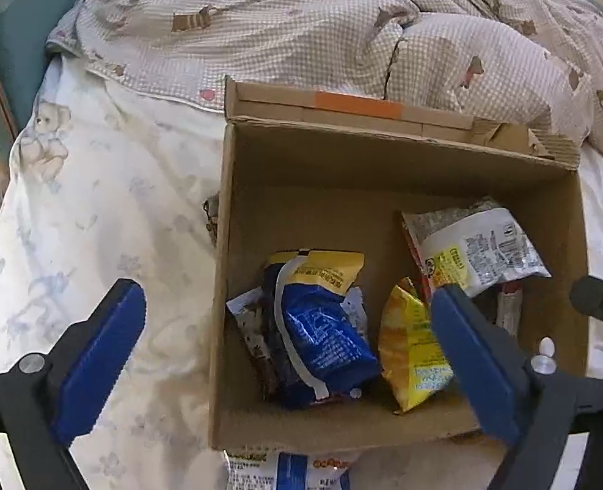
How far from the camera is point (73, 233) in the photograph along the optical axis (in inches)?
12.15

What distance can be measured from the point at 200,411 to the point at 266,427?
0.234 ft

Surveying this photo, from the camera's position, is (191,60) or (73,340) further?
(191,60)

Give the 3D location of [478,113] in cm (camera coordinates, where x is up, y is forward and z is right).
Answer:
(15.8, 41.9, 22.8)

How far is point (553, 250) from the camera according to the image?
0.28 metres

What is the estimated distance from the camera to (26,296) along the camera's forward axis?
0.866 feet

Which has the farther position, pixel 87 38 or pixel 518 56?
pixel 87 38

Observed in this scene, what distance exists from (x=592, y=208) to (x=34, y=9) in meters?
0.85

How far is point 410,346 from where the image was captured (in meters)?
0.26

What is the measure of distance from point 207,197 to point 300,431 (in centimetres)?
24.6

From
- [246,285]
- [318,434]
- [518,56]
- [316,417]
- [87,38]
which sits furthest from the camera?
[87,38]

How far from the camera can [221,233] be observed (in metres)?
0.19

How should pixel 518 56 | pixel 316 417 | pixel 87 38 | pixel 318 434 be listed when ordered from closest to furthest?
pixel 318 434 < pixel 316 417 < pixel 518 56 < pixel 87 38

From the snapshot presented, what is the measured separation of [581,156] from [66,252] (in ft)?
2.51

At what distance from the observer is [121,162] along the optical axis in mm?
369

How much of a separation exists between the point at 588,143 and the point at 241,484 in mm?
745

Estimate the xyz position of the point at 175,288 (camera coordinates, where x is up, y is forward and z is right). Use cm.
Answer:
(-3.9, 30.8, -10.6)

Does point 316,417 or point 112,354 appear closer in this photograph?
point 112,354

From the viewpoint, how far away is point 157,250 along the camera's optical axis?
0.32m

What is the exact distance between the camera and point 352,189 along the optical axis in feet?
1.02

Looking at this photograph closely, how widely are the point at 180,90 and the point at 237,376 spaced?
14.33 inches

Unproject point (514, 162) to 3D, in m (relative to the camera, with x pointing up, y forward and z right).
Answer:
(0.055, 0.240, 0.158)

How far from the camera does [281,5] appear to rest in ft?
1.55
